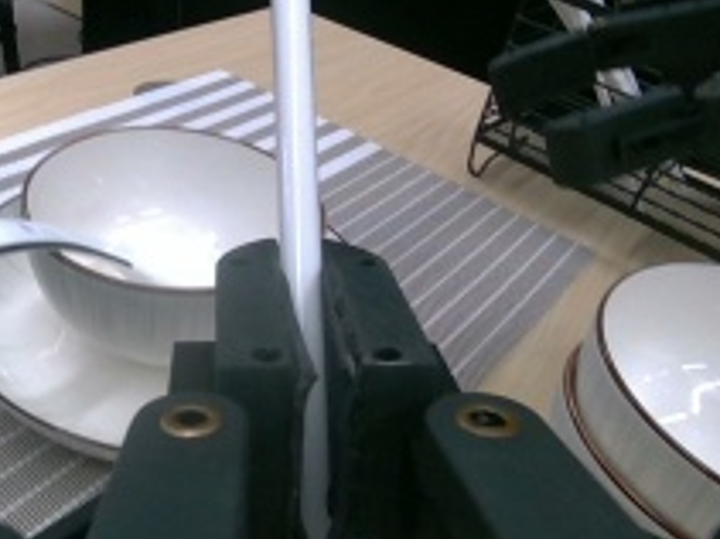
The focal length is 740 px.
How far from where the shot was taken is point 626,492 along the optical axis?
0.766ft

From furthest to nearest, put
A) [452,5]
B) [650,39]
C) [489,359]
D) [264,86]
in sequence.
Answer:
1. [452,5]
2. [264,86]
3. [489,359]
4. [650,39]

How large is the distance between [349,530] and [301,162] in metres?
0.046

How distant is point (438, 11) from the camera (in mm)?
1228

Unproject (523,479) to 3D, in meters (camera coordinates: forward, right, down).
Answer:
(0.066, 0.013, 0.018)

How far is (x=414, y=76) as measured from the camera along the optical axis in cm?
63.8

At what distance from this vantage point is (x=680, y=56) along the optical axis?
0.300 m

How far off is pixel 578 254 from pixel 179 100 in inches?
10.92

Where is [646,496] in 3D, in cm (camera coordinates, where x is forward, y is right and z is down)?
(23.0, 8.0, 6.5)

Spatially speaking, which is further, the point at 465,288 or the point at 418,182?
the point at 418,182

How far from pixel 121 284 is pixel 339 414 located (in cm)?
16.5

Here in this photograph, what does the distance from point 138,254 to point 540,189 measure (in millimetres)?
316

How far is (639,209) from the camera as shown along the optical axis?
51.3 centimetres

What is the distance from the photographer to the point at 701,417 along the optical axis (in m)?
0.290

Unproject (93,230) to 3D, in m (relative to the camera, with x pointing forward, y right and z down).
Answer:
(0.295, -0.111, -0.016)

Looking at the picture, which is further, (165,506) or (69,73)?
(69,73)

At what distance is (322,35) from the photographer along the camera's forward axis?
66.9cm

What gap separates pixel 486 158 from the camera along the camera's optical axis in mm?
539

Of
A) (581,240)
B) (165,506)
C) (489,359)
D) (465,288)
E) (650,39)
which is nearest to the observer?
(165,506)

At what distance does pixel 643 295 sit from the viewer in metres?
0.281

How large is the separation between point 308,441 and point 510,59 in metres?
0.249

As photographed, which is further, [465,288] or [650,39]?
[465,288]

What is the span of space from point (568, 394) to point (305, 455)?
0.618 ft
